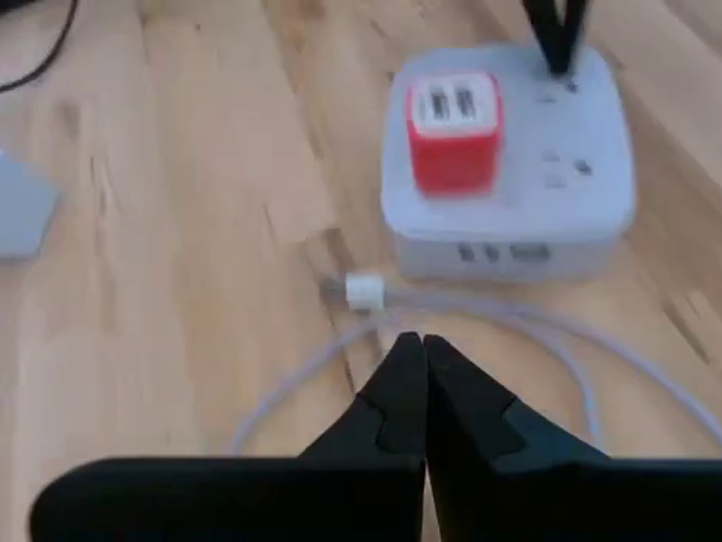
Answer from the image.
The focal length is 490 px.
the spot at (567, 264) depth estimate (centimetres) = 20.5
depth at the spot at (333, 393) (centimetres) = 21.6
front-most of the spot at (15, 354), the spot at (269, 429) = spot at (269, 429)
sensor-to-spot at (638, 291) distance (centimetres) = 21.2
